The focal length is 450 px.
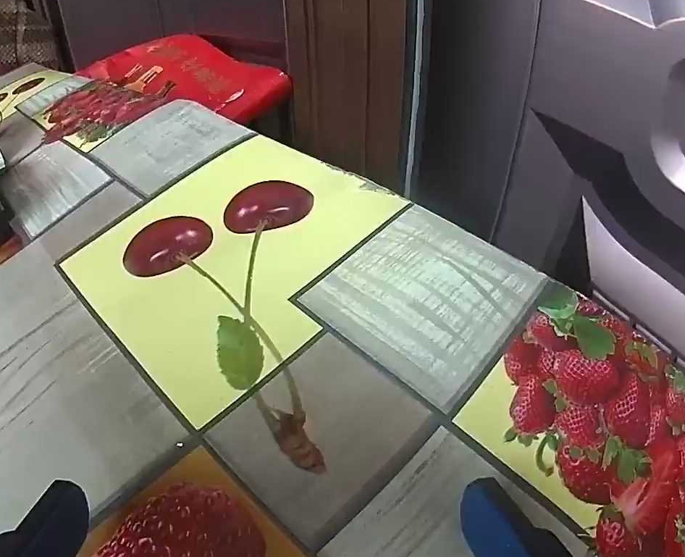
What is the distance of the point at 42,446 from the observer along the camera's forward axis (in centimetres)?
10.7

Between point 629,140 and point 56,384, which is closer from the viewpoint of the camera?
point 56,384

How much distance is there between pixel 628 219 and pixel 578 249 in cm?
6.6

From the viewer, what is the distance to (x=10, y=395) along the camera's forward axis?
0.386 feet

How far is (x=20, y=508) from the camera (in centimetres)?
9.2

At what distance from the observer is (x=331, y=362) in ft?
0.44

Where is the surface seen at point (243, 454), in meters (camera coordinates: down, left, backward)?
(0.048, 0.026, -0.113)

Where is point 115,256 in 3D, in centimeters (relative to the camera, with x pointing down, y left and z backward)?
(-1.1, 8.9, -16.2)

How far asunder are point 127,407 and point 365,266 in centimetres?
9.5

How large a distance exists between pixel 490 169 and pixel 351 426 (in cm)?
36.8

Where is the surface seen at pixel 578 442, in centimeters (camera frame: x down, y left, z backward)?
(4.8, -7.8, -12.2)

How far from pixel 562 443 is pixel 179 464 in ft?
0.38

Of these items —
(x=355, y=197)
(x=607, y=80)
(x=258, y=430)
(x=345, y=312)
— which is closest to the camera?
(x=258, y=430)

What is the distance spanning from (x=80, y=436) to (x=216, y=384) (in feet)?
0.15

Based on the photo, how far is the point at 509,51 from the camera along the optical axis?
343mm

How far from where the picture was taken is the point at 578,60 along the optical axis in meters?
0.30

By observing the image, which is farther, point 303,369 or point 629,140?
point 629,140

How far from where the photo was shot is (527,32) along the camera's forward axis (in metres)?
0.32

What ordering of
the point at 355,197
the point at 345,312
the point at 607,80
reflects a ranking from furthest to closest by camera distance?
the point at 607,80 > the point at 355,197 > the point at 345,312

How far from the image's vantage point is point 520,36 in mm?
326

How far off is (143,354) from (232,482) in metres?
0.05

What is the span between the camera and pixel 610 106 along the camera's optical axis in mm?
304
